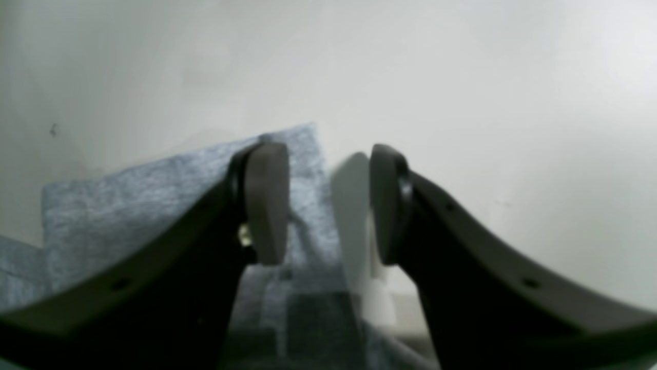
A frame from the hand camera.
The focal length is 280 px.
* **distance from camera to the spot at pixel (584, 129):** 9 centimetres
* **front-most of the spot at pixel (386, 349), the spot at pixel (87, 250):** The spot at pixel (386, 349)
* **the spot at pixel (373, 52) observed depth:** 10 centimetres
* **the spot at pixel (87, 250) ↔ the spot at pixel (631, 97) distance:** 22 centimetres
* **est. distance the spot at pixel (373, 52) to the spot at pixel (166, 22):** 9 centimetres
* **distance camera to the spot at pixel (166, 22):** 12 centimetres
* **3D distance between the spot at pixel (490, 152) and the spot at pixel (584, 129):** 3 centimetres
